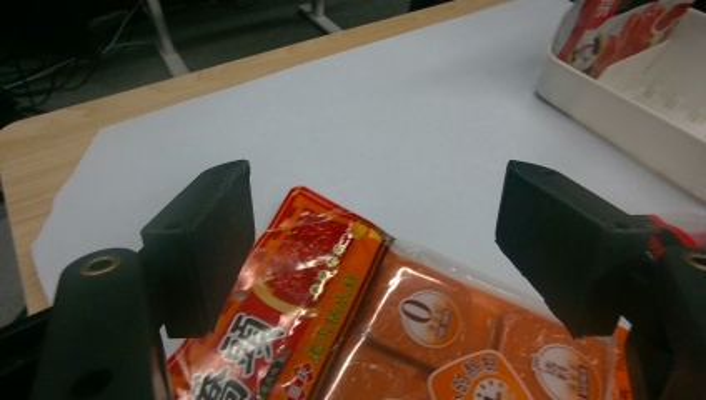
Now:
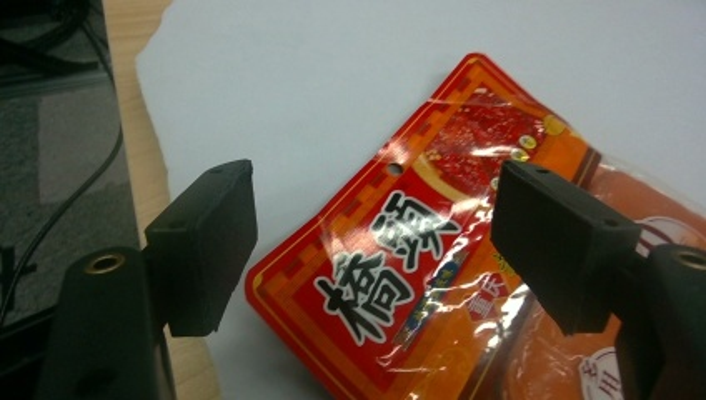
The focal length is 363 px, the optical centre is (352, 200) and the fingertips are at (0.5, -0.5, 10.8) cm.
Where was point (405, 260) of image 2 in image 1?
[244, 368]
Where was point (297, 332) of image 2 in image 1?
out of view
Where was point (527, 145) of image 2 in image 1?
[338, 252]
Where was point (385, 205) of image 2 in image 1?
[230, 327]
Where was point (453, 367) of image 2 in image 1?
out of view
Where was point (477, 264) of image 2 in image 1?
[295, 358]
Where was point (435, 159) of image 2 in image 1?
[269, 279]
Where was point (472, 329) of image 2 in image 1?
out of view
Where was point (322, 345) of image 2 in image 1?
out of view
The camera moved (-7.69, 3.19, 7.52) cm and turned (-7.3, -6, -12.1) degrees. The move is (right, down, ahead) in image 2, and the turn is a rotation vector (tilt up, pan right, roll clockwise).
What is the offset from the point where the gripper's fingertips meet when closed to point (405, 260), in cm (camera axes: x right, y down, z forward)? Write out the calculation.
Same point in image 1: (244, 368)
Lens distortion: small
Without the rotation = (244, 368) rotated by (7.3, 6, 12.1) degrees = (262, 291)
Shift in x = 262 − 405 = -143 px
Pixels from centre = 262 − 352 = -90 px
Depth = (focal length × move right − pixels from centre × move ahead) / shift = (363 × (-7.69) − (-90) × 7.52) / (-143) = (-2791.47 − (-676.8)) / (-143) = -2114.67 / (-143) = 14.8 cm
Right of the camera = (x − centre x) × depth / focal length = (405 − 352) × 14.8 / 363 = 2.2 cm
Down from the camera = (y − centre y) × depth / focal length = (260 − 200) × 14.8 / 363 = 2.4 cm
From the fingertips = (right, down, depth) − fingertips = (2.2, 2.4, 14.8) − (0.5, -0.5, 10.8) = (1.7, 2.9, 4.0) cm
Between the fingers? no
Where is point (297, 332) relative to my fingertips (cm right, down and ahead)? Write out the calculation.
Same point in image 1: out of view, so can't triangulate
Estimated depth ≈ 12.0 cm
Right of the camera = (x − centre x) × depth / focal length = (297 − 352) × 12.0 / 363 = -1.8 cm
Down from the camera = (y − centre y) × depth / focal length = (332 − 200) × 12.0 / 363 = 4.4 cm
From the fingertips = (right, down, depth) − fingertips = (-1.8, 4.4, 12.0) − (0.5, -0.5, 10.8) = (-2.3, 4.9, 1.2) cm
Between the fingers? no
